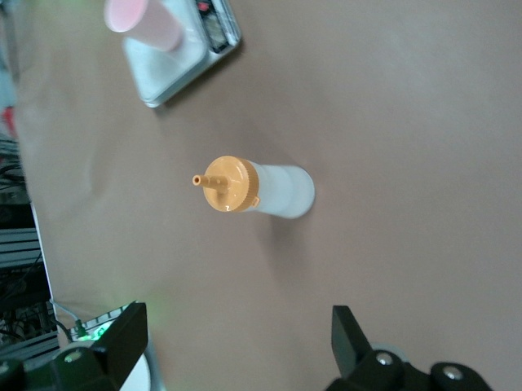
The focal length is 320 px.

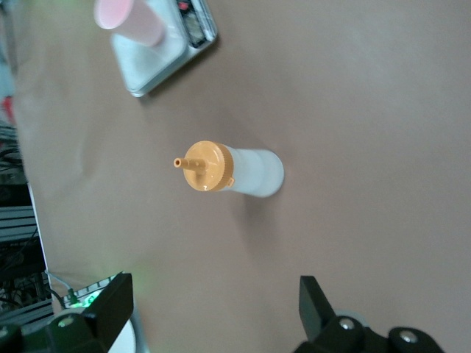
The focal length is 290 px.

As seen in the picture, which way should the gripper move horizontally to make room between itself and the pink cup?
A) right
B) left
A
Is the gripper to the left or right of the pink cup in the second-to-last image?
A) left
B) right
B
